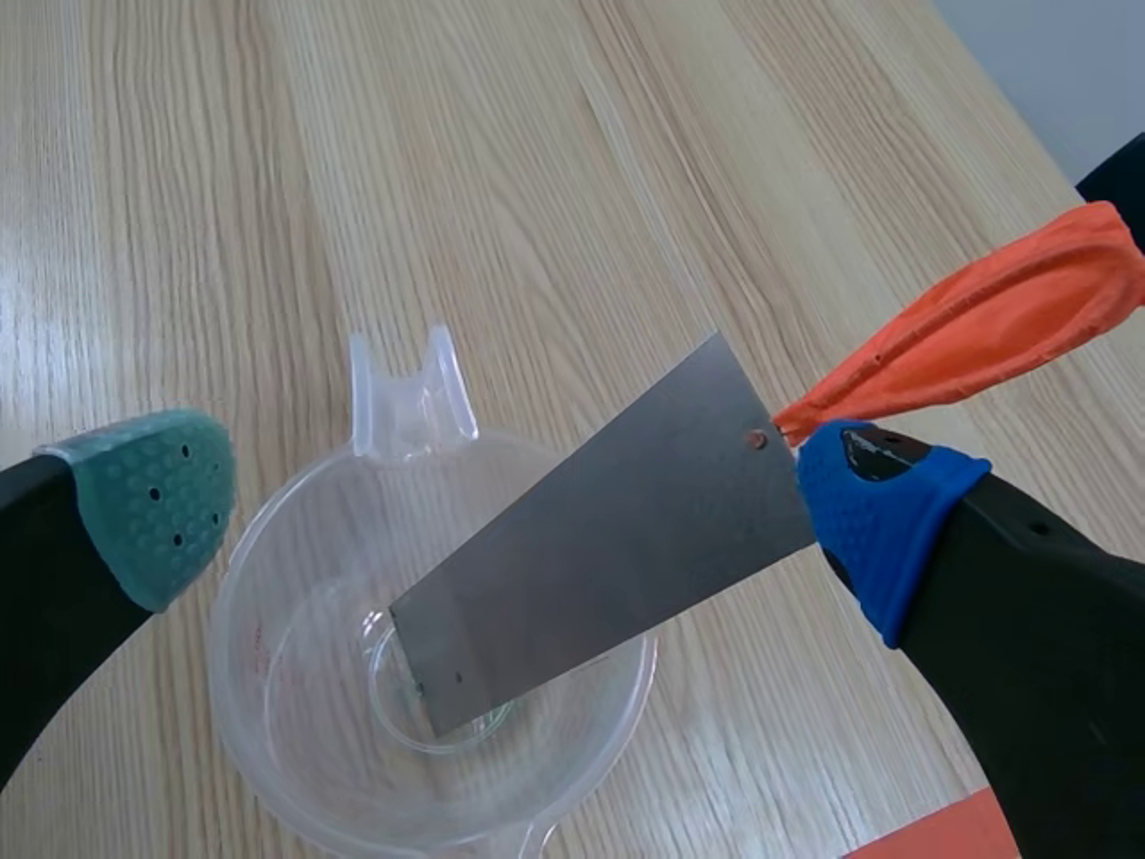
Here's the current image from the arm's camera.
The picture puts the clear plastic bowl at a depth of 22.3 cm.
